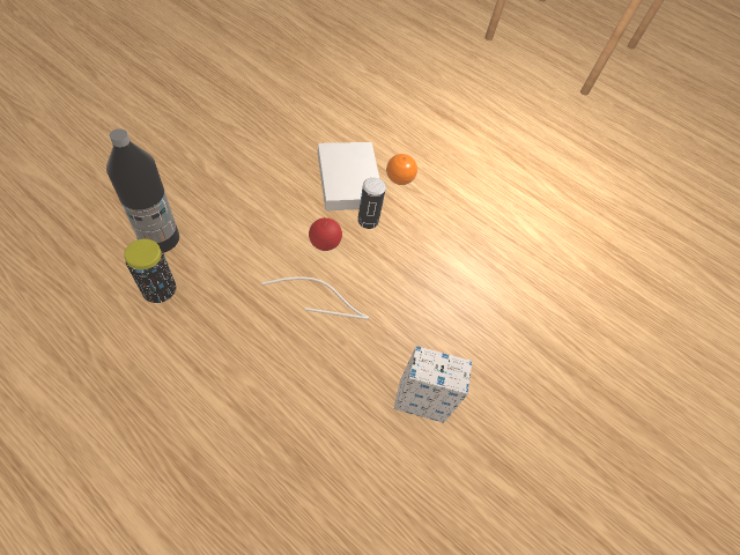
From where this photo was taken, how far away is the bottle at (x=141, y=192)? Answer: 971 millimeters
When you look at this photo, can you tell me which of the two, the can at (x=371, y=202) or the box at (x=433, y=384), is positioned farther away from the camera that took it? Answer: the can
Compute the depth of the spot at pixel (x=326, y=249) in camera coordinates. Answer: 1159 millimeters
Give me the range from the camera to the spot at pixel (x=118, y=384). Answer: 973 millimeters
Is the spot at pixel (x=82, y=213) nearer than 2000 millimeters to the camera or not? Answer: yes
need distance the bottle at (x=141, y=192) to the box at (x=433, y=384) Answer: 658 millimeters
